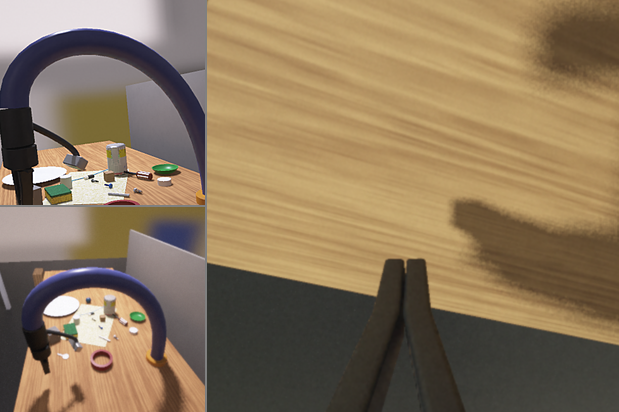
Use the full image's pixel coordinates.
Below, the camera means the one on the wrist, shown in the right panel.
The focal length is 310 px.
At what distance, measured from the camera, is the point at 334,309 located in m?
1.902

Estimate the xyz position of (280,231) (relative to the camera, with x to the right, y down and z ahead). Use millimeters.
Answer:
(-84, 16, 205)

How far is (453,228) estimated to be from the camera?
0.196 m

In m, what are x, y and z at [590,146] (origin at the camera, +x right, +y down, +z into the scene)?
(0.092, -0.031, 0.155)

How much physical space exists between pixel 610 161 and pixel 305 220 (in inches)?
7.03

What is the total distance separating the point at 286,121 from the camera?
0.156 m

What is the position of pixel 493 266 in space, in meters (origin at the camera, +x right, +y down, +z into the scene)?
(0.056, 0.043, 0.217)

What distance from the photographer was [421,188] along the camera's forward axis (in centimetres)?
17.8

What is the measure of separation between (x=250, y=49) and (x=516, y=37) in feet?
0.368

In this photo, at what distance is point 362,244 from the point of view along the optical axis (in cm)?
20.9

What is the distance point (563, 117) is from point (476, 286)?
13.7cm

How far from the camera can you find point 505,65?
133 mm

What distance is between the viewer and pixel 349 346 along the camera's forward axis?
2190 millimetres

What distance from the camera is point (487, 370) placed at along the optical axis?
7.714 feet

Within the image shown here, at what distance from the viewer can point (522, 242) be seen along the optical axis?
0.660 ft

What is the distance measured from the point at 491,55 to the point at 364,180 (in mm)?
90
